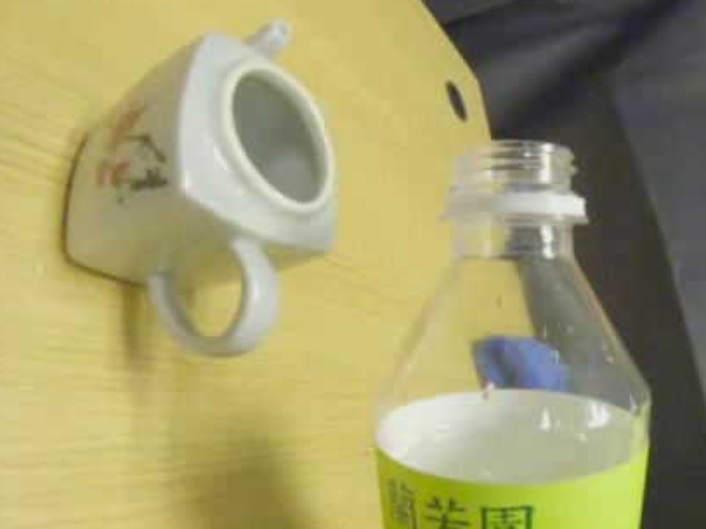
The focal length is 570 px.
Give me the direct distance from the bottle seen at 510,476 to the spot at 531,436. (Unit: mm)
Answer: about 9 millimetres
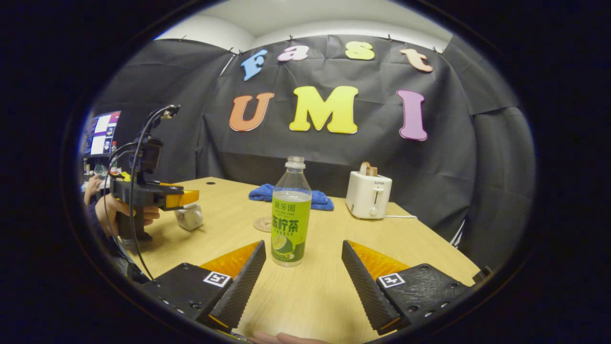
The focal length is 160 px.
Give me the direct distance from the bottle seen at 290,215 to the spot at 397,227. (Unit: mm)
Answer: about 393 millimetres
